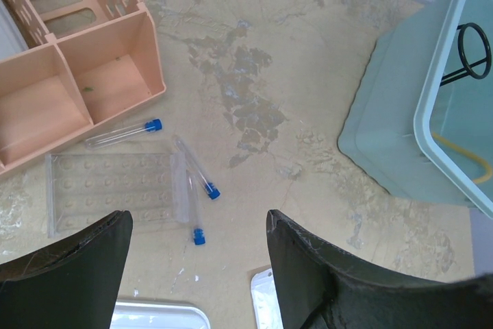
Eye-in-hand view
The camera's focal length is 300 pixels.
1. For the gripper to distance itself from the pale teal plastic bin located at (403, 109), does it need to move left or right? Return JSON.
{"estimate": "left"}
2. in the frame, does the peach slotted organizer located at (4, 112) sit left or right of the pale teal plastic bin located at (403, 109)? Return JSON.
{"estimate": "left"}
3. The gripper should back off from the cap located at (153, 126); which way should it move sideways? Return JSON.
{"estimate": "right"}
